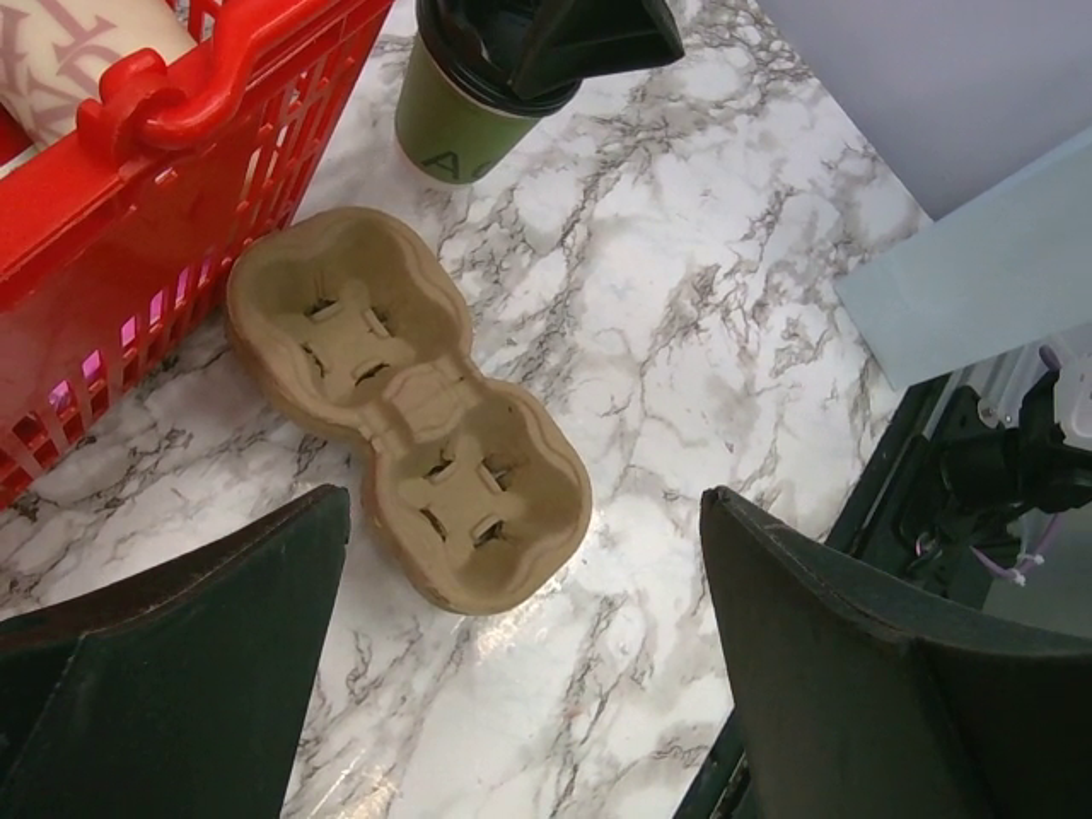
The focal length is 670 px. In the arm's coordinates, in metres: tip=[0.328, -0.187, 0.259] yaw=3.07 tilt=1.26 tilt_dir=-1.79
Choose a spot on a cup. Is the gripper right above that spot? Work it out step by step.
Cup: at (461, 120)
Where the gripper would land: (346, 596)
Offset right in the image ≈ 0.019 m
Offset up in the image ≈ 0.237 m
Image right, in the arm's axes = (cos(yaw), sin(yaw)) = (cos(3.07), sin(3.07)) = (-0.997, 0.072)
Image up, in the arm's axes = (-sin(yaw), cos(yaw)) = (-0.072, -0.997)
Move = offset right × image right + offset up × image up = 0.019 × (-0.997, 0.072) + 0.237 × (-0.072, -0.997) = (-0.036, -0.235) m
Target = tip + move = (0.328, -0.187) + (-0.036, -0.235) = (0.292, -0.422) m
Distance to move = √((-0.036)² + (-0.235)²) = 0.238 m
Lined up (within 0.02 m)? 0.238 ≥ 0.02, so no
